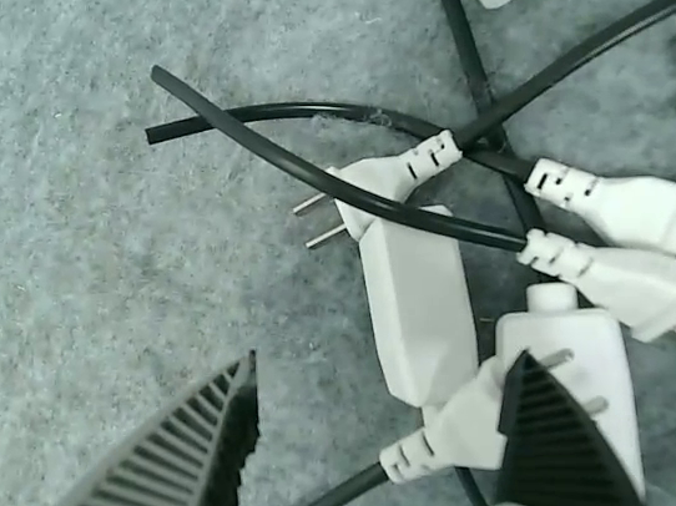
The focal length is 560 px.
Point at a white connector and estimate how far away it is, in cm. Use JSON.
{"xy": [649, 213], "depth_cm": 13.2}
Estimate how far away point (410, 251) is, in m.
0.14
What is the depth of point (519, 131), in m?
0.15
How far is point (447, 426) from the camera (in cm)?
12.6
